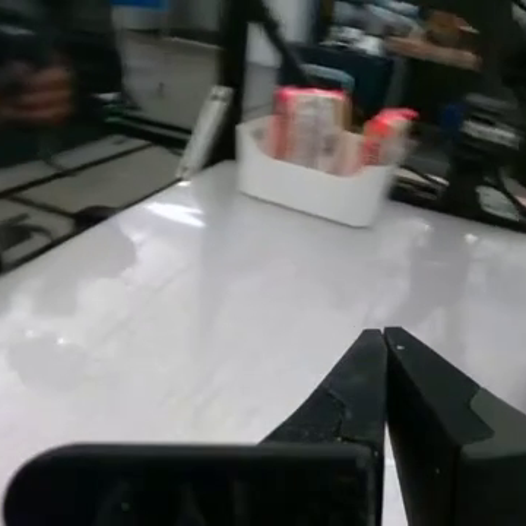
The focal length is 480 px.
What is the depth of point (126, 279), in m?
0.393
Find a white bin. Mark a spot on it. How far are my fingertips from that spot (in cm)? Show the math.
Where the fingertips would meet: pixel (380, 347), depth ≈ 10.9 cm
White bin: pixel (342, 197), depth ≈ 55.9 cm
Forward = object depth − fingertip depth = 55.9 − 10.9 = 45.0 cm
Right of the fingertips ≈ -0.1 cm
Down from the fingertips ≈ -9.9 cm
Distance = √(forward² + right² + down²) = √(45.0² + (-0.1)² + (-9.9)²) = 46.1 cm
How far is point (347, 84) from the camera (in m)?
2.570
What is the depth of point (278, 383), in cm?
32.4
